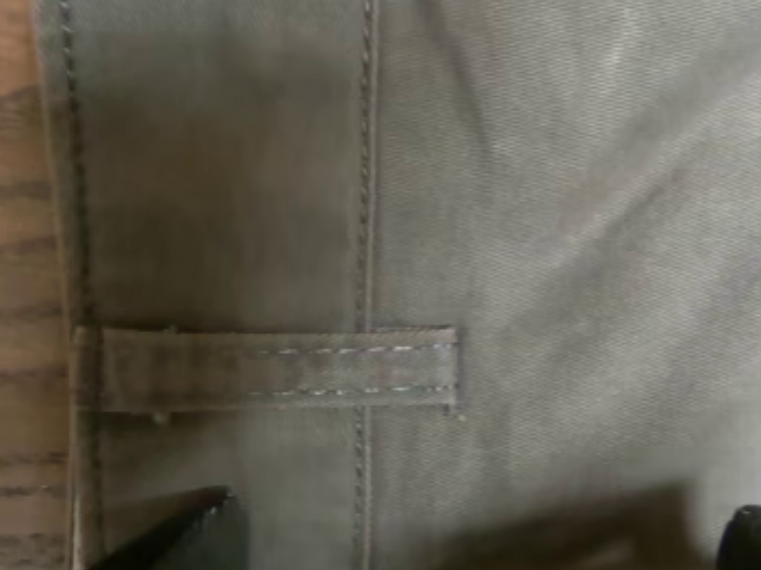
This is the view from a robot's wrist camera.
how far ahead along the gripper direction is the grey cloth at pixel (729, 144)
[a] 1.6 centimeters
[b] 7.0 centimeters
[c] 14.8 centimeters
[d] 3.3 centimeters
d
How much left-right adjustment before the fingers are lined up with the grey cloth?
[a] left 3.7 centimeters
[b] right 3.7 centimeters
b
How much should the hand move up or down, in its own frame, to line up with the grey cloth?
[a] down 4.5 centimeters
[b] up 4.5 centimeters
b
